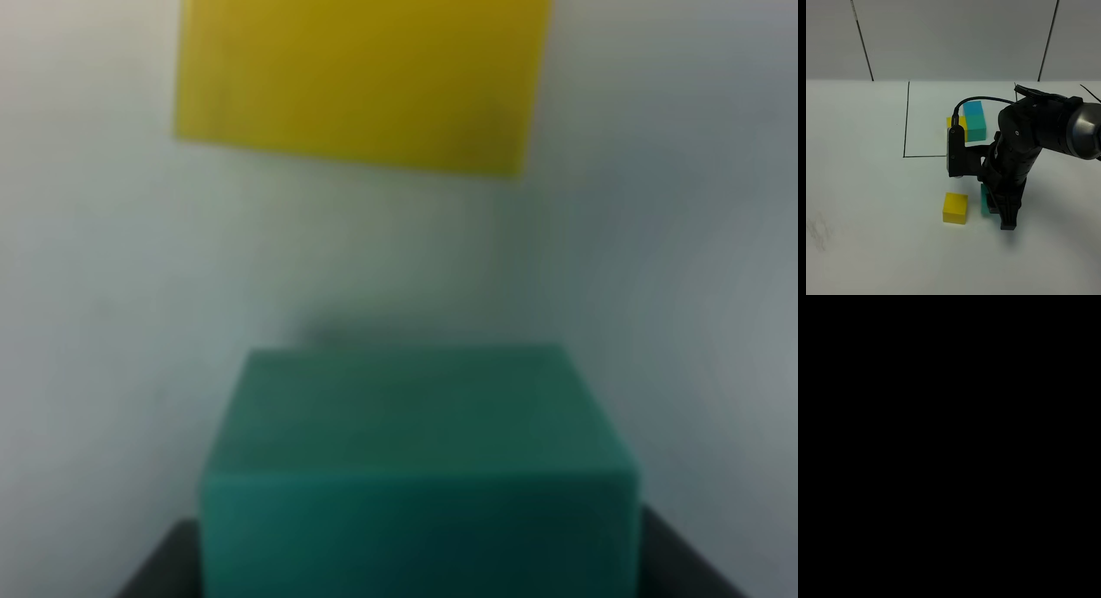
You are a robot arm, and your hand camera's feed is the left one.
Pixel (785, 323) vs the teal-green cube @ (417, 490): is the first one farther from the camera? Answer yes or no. yes
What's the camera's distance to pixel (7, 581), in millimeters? Pixel (7, 581) sits about 100 mm away.
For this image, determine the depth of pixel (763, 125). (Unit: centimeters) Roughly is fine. 16 cm, roughly.
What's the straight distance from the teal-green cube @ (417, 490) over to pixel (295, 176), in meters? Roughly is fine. My estimate is 0.07 m.
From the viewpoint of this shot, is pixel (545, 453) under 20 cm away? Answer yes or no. yes
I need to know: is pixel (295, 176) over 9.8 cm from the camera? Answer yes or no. yes
